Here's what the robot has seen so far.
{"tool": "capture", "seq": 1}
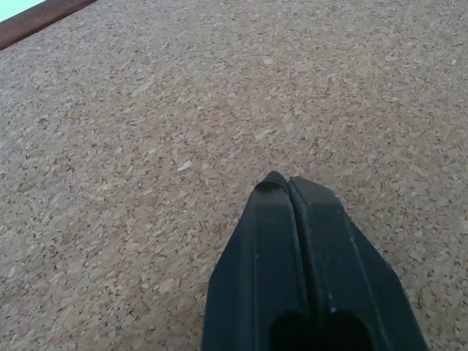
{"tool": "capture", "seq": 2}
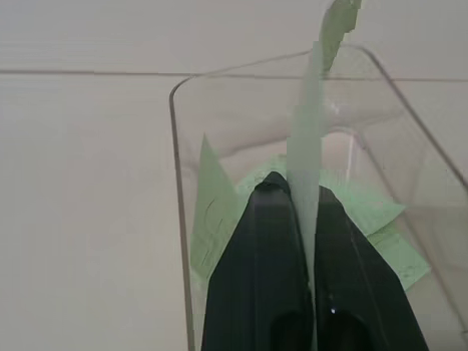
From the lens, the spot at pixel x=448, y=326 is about 15.4 cm away.
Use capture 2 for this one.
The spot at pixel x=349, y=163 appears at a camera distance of 21.9 cm.
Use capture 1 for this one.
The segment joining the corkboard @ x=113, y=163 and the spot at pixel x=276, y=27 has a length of 8.6 cm.
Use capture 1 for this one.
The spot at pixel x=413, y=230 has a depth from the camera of 9.9 cm.
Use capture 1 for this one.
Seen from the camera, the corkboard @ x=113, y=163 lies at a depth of 12.4 cm.
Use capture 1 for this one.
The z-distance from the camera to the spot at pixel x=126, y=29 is 17.0 cm.
